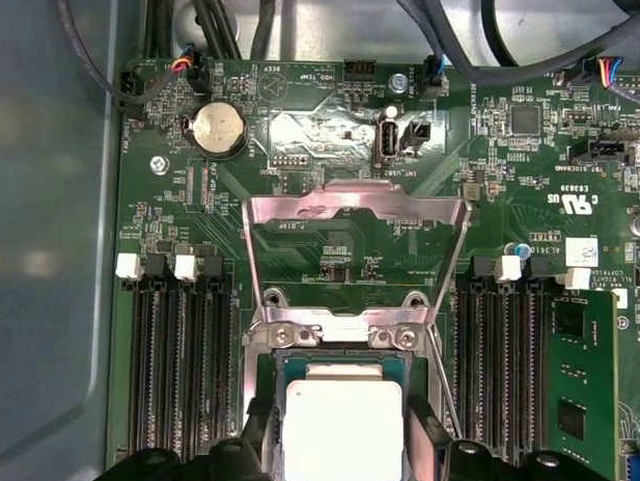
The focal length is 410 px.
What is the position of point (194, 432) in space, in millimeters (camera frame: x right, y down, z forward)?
(-48, 73, 154)

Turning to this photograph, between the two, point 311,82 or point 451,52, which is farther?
point 311,82

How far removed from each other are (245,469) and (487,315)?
106 mm

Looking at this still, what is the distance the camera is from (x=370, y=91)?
0.545 feet

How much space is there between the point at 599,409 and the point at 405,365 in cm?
6.3

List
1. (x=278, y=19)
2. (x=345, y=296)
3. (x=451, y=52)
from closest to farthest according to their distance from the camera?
(x=451, y=52)
(x=345, y=296)
(x=278, y=19)

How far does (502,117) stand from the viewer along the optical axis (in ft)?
0.546

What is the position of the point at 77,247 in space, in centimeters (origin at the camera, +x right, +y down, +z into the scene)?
(-8.3, 0.3, 13.9)

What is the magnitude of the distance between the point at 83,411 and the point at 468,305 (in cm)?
14.6

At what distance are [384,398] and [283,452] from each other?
4.2 centimetres

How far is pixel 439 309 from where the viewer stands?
0.160 meters

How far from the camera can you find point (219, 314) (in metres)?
0.157

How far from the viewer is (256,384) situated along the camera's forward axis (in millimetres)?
156

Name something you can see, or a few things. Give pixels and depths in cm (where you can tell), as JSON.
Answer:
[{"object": "thin silver wire locking lever", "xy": [443, 389]}, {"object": "cpu cover", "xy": [355, 205], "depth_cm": 16.2}]

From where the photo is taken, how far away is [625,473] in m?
0.158

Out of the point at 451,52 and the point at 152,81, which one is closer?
the point at 451,52

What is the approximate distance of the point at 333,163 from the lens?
16.4 centimetres

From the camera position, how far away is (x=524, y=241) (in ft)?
0.536
